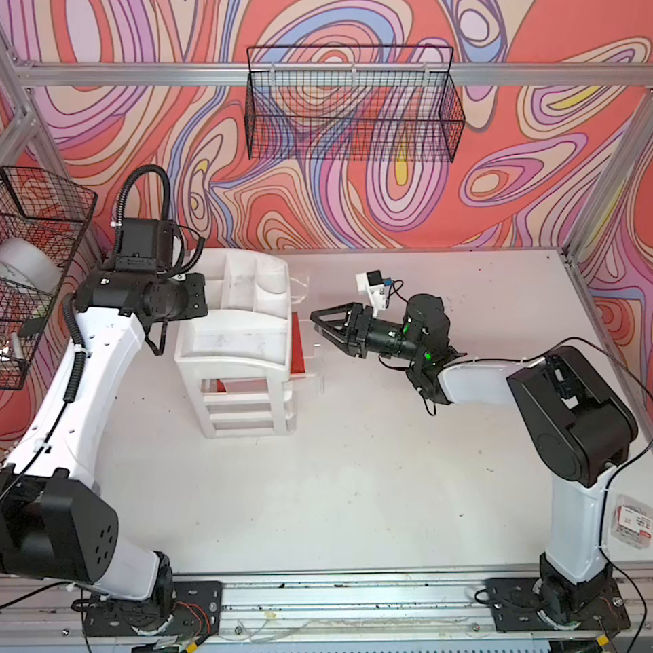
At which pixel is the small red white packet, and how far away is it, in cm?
(633, 520), 81.1 cm
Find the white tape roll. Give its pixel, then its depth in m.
(22, 263), 0.749 m
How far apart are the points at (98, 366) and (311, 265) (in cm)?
81.1
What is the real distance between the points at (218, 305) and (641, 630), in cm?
76.1
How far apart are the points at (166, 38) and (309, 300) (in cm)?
53.6
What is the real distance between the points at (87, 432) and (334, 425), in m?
0.55
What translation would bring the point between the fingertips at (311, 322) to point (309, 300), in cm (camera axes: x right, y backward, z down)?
-0.4, -8.4, -3.8
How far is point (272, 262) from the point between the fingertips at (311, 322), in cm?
12.9
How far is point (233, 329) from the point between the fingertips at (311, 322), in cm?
13.5
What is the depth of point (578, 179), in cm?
112.1
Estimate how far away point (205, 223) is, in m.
1.20
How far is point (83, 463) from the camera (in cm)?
44.1
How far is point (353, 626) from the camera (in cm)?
73.8
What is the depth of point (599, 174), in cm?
110.7
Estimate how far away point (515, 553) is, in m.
0.81
